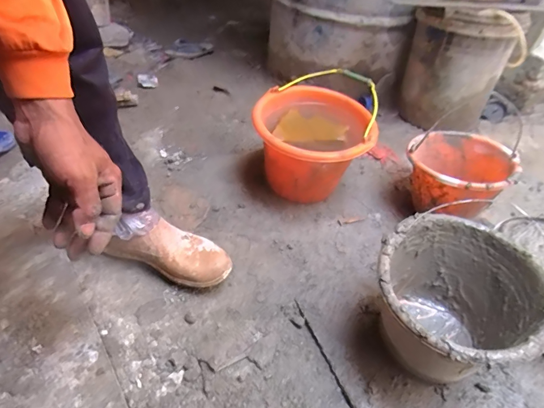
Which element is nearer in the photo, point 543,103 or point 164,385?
point 164,385

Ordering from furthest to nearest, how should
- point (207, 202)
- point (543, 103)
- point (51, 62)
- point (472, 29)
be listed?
point (543, 103) > point (472, 29) > point (207, 202) > point (51, 62)

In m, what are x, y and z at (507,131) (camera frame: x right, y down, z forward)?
(0.776, -0.240, 1.181)

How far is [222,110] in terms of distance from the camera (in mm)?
1203

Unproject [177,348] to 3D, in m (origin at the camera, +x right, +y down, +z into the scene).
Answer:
(-0.157, 0.239, 0.593)

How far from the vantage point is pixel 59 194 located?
39.2cm

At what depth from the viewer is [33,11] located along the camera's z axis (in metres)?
0.30

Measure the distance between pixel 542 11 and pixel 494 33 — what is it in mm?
125

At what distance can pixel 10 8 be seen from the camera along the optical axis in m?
0.30

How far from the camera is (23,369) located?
519 millimetres

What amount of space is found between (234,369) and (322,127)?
0.55 m

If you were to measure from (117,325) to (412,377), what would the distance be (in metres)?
0.49

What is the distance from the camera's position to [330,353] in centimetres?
59.8

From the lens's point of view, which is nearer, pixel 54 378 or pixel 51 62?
pixel 51 62

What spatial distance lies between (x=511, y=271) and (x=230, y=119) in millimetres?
872

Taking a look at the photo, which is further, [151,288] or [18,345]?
[151,288]

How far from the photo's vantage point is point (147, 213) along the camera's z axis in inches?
24.54

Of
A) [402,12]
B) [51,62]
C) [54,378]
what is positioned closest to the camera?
[51,62]

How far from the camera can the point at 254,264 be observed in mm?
724

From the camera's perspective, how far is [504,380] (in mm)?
573

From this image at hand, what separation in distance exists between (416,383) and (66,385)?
1.721 ft

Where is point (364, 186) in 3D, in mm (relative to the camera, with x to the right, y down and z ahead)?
(253, -48, 985)

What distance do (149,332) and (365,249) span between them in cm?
48.2
